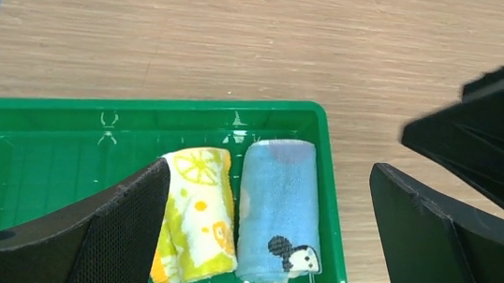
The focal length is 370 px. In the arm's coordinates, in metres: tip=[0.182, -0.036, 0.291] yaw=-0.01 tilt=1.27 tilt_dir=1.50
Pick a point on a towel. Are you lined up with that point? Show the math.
Towel: at (277, 245)
Where the gripper would land, going straight down: (230, 230)
Error right in the image ≈ 0.045 m
Error up in the image ≈ -0.016 m
Image right, in the arm's axes = (cos(yaw), sin(yaw)) = (cos(-0.01), sin(-0.01)) = (1.000, -0.010)
Image up, in the arm's axes = (-sin(yaw), cos(yaw)) = (0.010, 1.000)
Move = error right · image right + error up · image up = 0.045 · (1.000, -0.010) + (-0.016) · (0.010, 1.000) = (0.045, -0.016) m
Target = tip + move = (0.182, -0.036) + (0.045, -0.016) = (0.227, -0.052) m
Length of the move = √(0.045² + (-0.016)²) = 0.048 m
Lined up (within 0.02 m)? 0.048 ≥ 0.02, so no
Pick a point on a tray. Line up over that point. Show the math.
Tray: at (61, 150)
Where the gripper would land, going straight down: (230, 230)
Error right in the image ≈ -0.185 m
Error up in the image ≈ 0.084 m
Image right, in the arm's axes = (cos(yaw), sin(yaw)) = (cos(-0.01), sin(-0.01)) = (1.000, -0.010)
Image up, in the arm's axes = (-sin(yaw), cos(yaw)) = (0.010, 1.000)
Move = error right · image right + error up · image up = -0.185 · (1.000, -0.010) + 0.084 · (0.010, 1.000) = (-0.184, 0.086) m
Target = tip + move = (0.182, -0.036) + (-0.184, 0.086) = (-0.002, 0.050) m
Length of the move = √((-0.184)² + 0.086²) = 0.203 m
Lined up before the move (within 0.02 m)? 0.203 ≥ 0.02, so no
